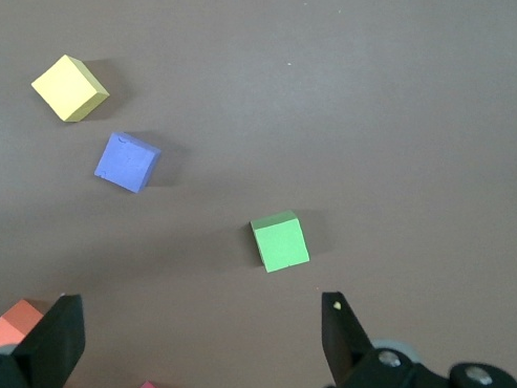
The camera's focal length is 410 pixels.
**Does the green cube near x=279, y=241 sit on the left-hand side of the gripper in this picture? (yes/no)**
No

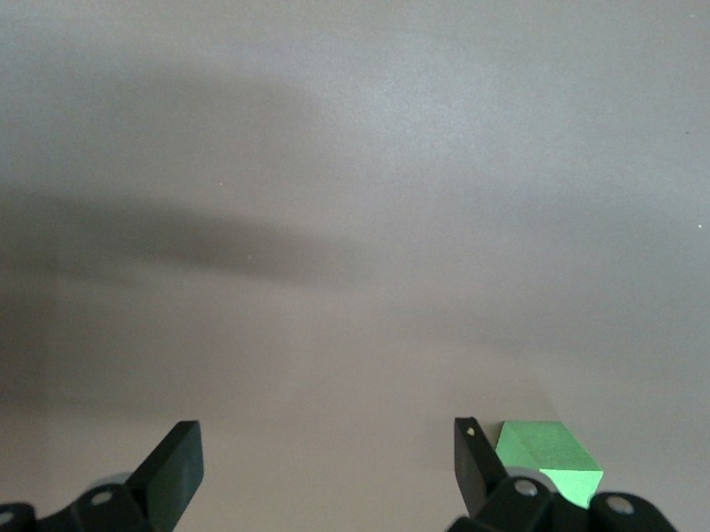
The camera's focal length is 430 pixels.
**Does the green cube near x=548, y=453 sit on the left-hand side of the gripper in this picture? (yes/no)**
No

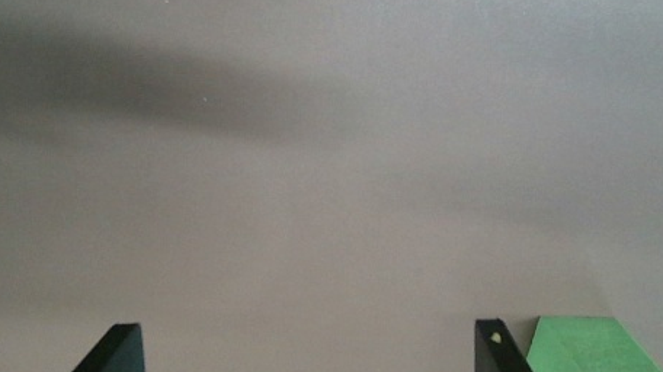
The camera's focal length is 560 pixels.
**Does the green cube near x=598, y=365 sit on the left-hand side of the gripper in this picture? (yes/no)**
No

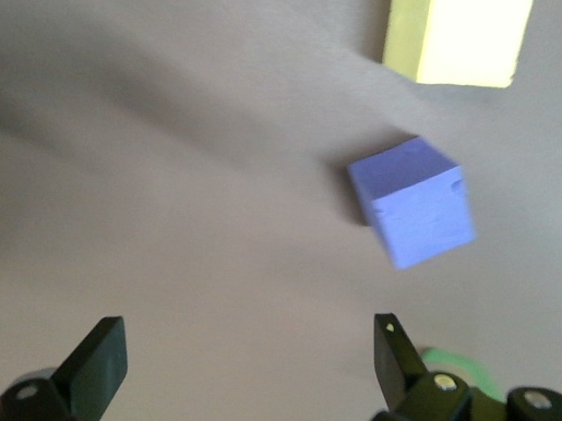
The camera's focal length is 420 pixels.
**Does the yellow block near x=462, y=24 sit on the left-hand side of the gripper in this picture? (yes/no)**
No

